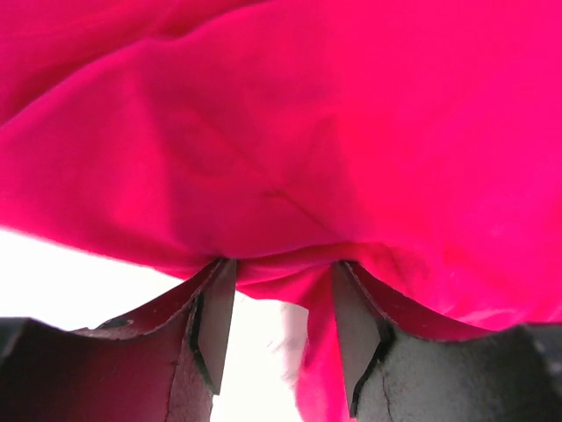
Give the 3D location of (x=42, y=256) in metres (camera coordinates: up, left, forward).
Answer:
(-0.018, 0.101, 0.141)

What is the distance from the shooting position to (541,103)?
12.7cm

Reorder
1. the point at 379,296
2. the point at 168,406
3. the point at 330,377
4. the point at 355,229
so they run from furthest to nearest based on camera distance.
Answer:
the point at 330,377, the point at 355,229, the point at 379,296, the point at 168,406

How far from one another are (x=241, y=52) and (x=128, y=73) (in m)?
0.04

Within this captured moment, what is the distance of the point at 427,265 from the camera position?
6.07 inches

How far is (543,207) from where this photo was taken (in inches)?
6.14

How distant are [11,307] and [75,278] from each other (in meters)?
0.03

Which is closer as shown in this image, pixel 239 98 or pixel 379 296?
pixel 379 296

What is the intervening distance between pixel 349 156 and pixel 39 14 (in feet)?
0.35

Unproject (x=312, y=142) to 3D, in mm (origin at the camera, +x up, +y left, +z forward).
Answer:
(26, -10, 127)

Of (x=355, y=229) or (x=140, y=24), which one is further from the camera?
(x=355, y=229)

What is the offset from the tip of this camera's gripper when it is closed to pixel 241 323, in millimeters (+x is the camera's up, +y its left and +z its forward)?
(-39, 21, 27)

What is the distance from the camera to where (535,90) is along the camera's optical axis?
0.405 ft

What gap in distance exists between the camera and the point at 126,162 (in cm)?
12.4

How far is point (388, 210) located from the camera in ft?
0.46

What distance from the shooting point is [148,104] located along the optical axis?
4.64 inches

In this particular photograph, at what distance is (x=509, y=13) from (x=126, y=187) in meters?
0.14

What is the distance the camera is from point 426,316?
7.6 centimetres

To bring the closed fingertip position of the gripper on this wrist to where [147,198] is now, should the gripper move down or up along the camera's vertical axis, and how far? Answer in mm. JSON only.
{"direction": "up", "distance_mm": 24}

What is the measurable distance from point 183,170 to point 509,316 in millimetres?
176

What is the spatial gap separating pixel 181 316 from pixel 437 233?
119 mm

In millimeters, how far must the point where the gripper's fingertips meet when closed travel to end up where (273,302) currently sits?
34

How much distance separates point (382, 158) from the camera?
0.13m

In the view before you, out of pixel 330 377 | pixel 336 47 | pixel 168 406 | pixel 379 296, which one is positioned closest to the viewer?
pixel 168 406

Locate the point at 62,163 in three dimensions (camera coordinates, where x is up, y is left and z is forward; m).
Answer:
(0.017, 0.079, 0.120)

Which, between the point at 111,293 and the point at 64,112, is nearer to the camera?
the point at 64,112

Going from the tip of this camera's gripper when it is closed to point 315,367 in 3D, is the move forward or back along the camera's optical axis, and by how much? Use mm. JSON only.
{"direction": "forward", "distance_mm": 21}
